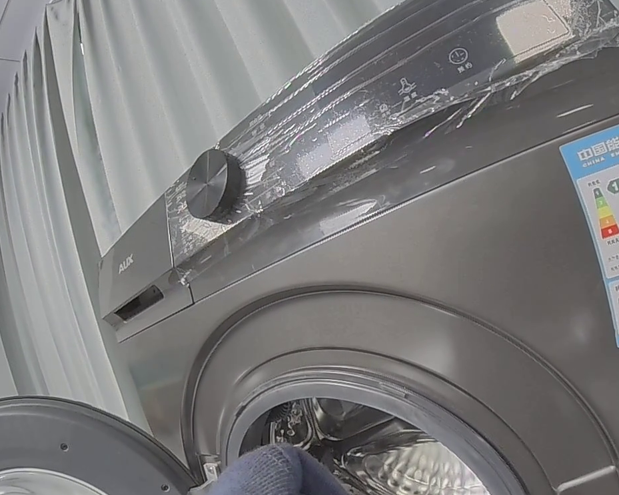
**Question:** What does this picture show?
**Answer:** A tilted close view of a dark grey front-loading washing machine with its door open, standing in front of pale curtains.

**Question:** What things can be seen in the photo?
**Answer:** Washing machine, open door, knob, curtains, energy label, bluish-grey fabric

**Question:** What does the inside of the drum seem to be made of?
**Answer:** Shiny metal

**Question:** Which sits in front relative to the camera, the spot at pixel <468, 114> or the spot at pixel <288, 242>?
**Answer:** spot at pixel <468, 114>

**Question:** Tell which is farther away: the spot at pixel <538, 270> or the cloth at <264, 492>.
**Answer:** spot at pixel <538, 270>

